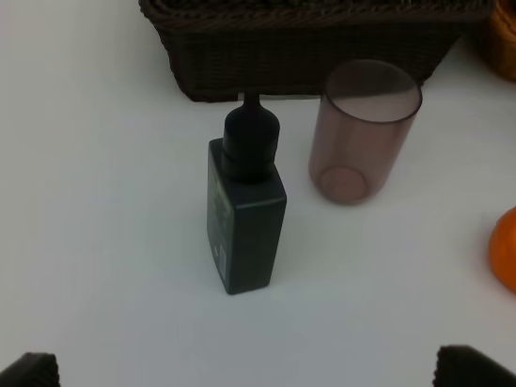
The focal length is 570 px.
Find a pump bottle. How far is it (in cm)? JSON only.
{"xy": [244, 211], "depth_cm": 33.5}
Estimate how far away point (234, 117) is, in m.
0.33
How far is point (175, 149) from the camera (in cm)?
49.5
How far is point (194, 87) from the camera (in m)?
0.51
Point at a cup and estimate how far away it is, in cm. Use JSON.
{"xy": [362, 131], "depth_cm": 39.0}
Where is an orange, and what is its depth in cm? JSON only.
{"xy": [511, 248], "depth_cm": 40.1}
